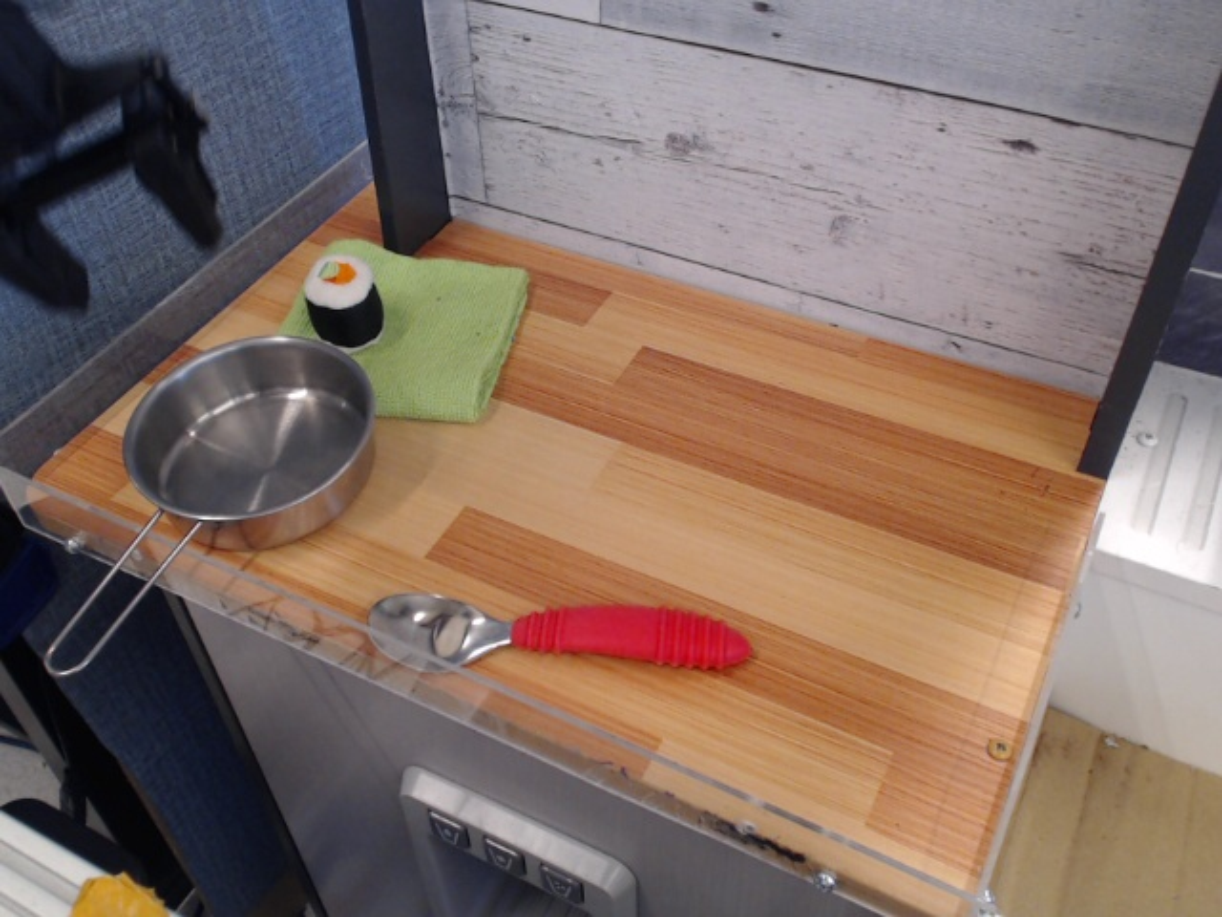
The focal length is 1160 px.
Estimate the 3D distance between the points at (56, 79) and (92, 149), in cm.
2.4
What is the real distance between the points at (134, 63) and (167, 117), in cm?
1.9
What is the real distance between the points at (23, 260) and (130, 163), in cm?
5.3
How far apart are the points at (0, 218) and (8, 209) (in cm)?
0.5
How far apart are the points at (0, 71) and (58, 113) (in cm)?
2.4
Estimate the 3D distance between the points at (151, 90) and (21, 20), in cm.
4.3
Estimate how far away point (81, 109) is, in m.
0.361
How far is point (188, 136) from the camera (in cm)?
38.2
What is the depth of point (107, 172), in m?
0.383
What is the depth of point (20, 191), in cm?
38.0
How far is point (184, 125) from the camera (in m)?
0.378
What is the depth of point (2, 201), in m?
0.380
